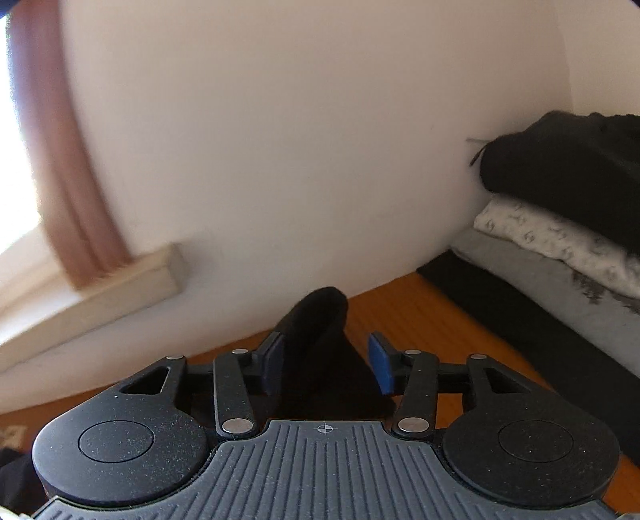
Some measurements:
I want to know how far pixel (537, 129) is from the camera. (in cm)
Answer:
21.0 cm.
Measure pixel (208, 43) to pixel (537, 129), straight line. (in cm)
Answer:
28.9 cm.
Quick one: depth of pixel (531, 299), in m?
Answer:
0.203 m.
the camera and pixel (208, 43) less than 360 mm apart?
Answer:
Yes.
